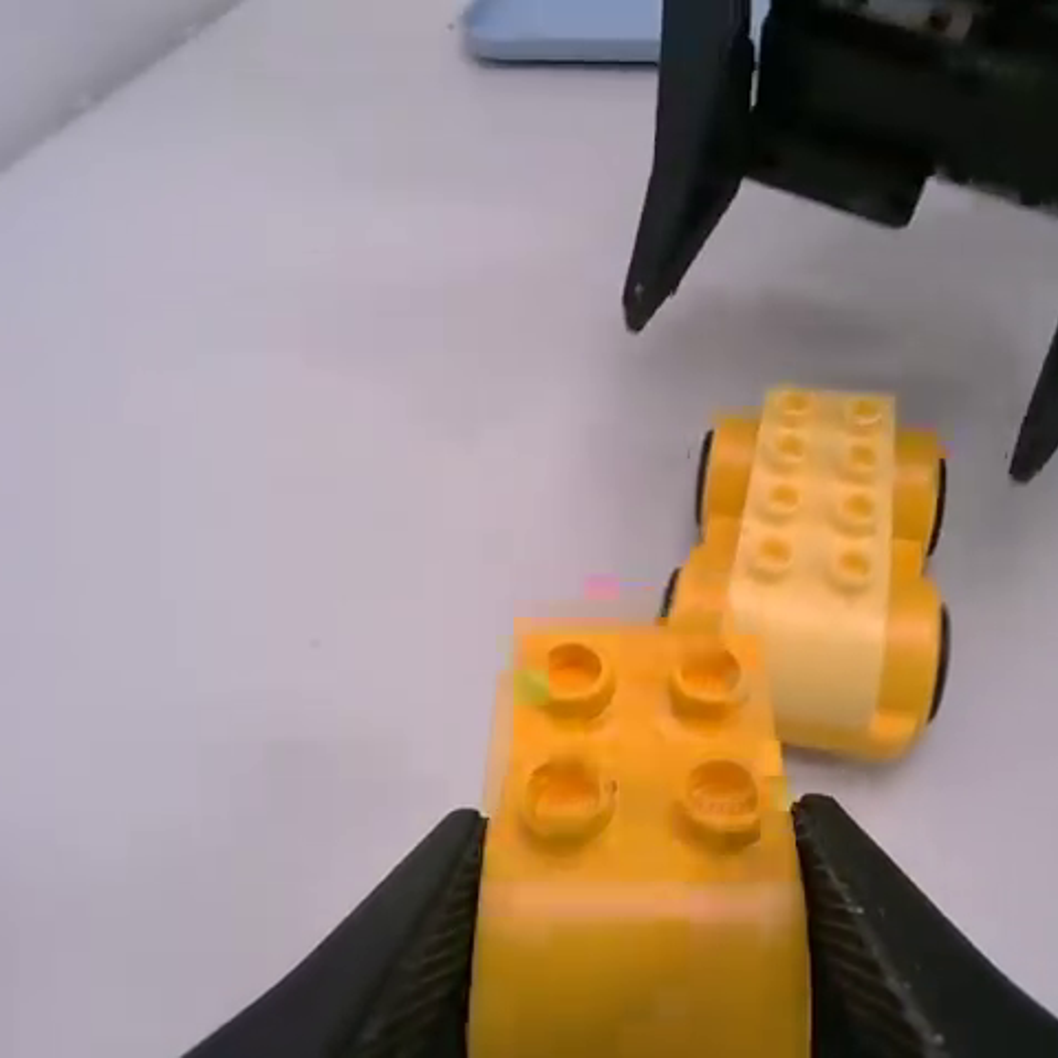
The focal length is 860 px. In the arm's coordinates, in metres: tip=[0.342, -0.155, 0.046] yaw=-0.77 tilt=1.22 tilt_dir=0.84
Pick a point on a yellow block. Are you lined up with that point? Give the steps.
Yellow block: pixel (640, 959)
Spot straight below the gripper: (642, 849)
Offset right in the image ~ 0.001 m
Offset up in the image ~ -0.013 m
Image right, in the arm's axes = (cos(yaw), sin(yaw)) = (cos(-0.77), sin(-0.77)) = (0.718, -0.696)
Image up, in the arm's axes = (-sin(yaw), cos(yaw)) = (0.696, 0.718)
Move = offset right * image right + offset up * image up = 0.001 * (0.718, -0.696) + (-0.013) * (0.696, 0.718) = (-0.008, -0.010) m
Goal = tip + move = (0.342, -0.155) + (-0.008, -0.010) = (0.334, -0.165) m
Distance to move = sqrt((-0.008)**2 + (-0.010)**2) = 0.013 m
Lined up (within 0.02 m)? 0.013 < 0.02, so yes
